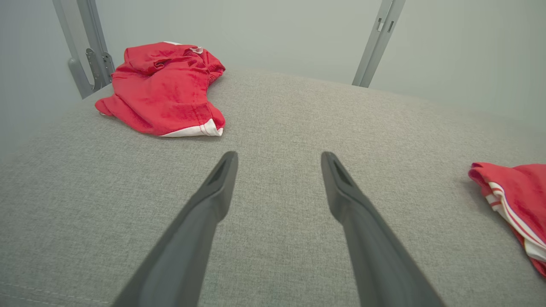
Input: Who's closer to the camera, point (283, 210) or point (329, 296)?
Output: point (329, 296)
Input: Who's closer to the camera, point (481, 288) or point (79, 292)?
Output: point (79, 292)
Input: Who's closer to the camera, point (330, 112) or point (80, 177)?
Output: point (80, 177)
Input: What's the straight distance from point (80, 177) over to point (283, 210)?
Output: 19.1 cm
Input: How far do you reckon point (393, 18) is from point (481, 288)?
Output: 64.4 cm
Input: Say the depth of point (393, 18).
Output: 56.4 cm
